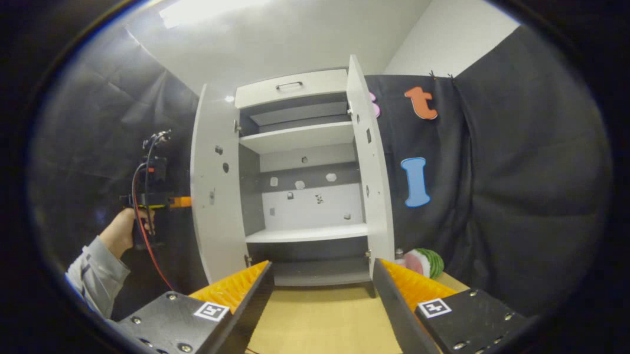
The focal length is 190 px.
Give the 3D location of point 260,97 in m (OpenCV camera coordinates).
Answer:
(-0.228, -0.377, 0.704)

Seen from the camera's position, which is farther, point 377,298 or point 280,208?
point 280,208

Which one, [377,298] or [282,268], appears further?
[282,268]

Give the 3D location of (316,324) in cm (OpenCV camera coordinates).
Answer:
(-0.2, 55.4, 44.5)

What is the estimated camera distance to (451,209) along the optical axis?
87.6cm

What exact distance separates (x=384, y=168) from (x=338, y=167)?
543mm

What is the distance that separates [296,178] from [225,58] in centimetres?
182.8

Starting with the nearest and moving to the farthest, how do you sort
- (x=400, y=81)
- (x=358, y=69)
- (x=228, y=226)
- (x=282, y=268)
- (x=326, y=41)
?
(x=358, y=69)
(x=228, y=226)
(x=282, y=268)
(x=400, y=81)
(x=326, y=41)

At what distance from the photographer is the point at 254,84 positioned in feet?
2.367

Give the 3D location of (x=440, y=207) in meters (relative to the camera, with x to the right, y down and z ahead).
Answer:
(0.711, 0.188, 0.888)

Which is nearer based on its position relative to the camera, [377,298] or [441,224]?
[377,298]

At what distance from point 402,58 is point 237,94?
1.903 metres

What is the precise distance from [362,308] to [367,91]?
0.801 metres

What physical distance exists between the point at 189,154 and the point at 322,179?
28.58 inches

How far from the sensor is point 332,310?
539 millimetres

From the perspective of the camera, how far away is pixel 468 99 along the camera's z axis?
811mm

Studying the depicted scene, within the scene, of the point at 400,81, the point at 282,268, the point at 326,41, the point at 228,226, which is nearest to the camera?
the point at 228,226

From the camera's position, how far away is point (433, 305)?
2.33 inches

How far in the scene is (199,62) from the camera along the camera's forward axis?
143.7 cm

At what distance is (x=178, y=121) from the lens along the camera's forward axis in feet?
2.430

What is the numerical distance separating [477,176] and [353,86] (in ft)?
3.037

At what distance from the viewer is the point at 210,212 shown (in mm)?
484

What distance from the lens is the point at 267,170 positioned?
0.981 meters
